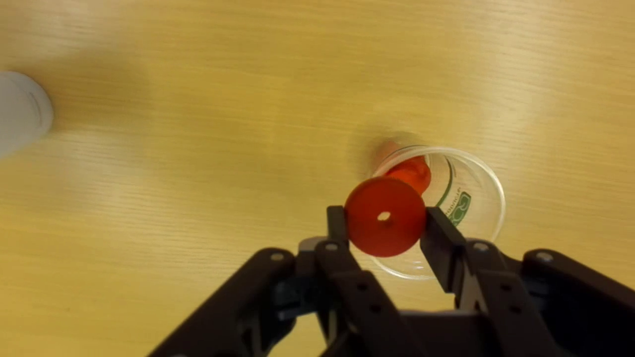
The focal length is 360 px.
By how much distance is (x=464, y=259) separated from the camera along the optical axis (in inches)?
4.79

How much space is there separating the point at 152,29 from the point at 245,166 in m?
0.135

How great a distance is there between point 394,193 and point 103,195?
0.305 metres

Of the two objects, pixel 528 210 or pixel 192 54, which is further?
pixel 528 210

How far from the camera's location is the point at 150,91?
1.024ft

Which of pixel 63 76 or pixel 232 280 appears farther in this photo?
pixel 63 76

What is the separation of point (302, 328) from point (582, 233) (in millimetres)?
307

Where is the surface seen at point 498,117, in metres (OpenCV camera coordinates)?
(0.157, -0.055, 0.318)

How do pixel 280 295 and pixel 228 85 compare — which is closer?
pixel 280 295

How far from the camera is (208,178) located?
342 mm

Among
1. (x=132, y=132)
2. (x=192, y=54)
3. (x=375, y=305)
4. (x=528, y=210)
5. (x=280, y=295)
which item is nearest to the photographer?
(x=375, y=305)

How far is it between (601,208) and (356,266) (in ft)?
1.154

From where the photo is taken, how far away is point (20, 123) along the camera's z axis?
28.7 centimetres

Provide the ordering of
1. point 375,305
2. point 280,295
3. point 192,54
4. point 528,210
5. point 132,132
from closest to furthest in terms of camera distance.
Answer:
point 375,305 < point 280,295 < point 192,54 < point 132,132 < point 528,210

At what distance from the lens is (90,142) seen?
329 millimetres

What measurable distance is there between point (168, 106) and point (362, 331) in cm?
29.2

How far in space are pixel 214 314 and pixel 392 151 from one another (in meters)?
0.259

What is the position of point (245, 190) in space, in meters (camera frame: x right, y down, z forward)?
(-0.069, 0.010, 0.346)

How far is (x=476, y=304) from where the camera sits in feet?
0.331

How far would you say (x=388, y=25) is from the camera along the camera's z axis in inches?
11.45

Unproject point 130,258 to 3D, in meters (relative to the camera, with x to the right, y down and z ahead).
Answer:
(-0.194, 0.081, 0.375)

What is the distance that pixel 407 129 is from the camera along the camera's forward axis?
323 mm

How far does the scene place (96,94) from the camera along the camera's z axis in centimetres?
31.3
